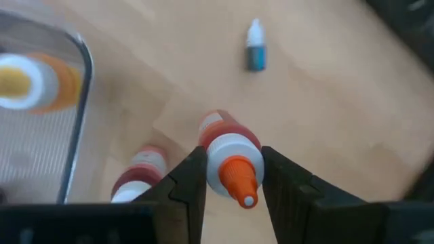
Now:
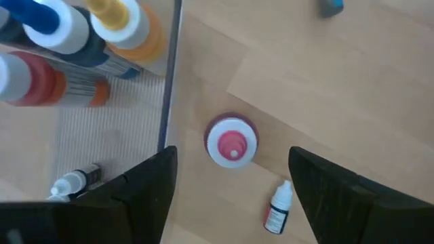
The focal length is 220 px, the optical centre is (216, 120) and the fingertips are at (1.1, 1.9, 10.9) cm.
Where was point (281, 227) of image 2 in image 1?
out of view
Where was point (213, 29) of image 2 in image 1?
[145, 63]
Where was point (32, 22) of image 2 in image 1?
out of view
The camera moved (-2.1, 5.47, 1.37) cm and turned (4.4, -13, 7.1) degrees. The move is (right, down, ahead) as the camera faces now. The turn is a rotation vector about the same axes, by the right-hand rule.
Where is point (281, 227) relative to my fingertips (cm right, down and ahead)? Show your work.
Match in image 1: out of view, so can't triangulate
Estimated depth: about 20.1 cm
Right of the camera: about 6.1 cm
Down from the camera: about 9.9 cm
Offset = (right, down, depth) - fingertips = (6.1, 9.9, 20.1) - (1.1, 1.9, 10.9) = (5.0, 8.0, 9.2) cm
Between the fingers? no
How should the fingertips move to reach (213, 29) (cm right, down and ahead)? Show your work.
Match in image 1: (145, 63)
Lens distortion: small
Without the rotation = (145, 63) rotated by (-4.4, 13, -7.1) degrees = (193, 89)
Shift in y = 89 - 29 = 60 px
Pixels from centre = 89 - 120 = -31 px
Depth = (focal length * move down - pixels from centre * move ahead) / shift = (220 * 5.47 - (-31) * 1.37) / 60 = (1203.4 - (-42.47)) / 60 = 1245.87 / 60 = 20.8 cm
Right of the camera = (x - centre x) * depth / focal length = (213 - 216) * 20.8 / 220 = -0.3 cm
Down from the camera = (y - centre y) * depth / focal length = (29 - 120) * 20.8 / 220 = -8.6 cm
Offset = (right, down, depth) - fingertips = (-0.3, -8.6, 20.8) - (1.1, 1.9, 10.9) = (-1.4, -10.5, 9.9) cm
Between the fingers? no
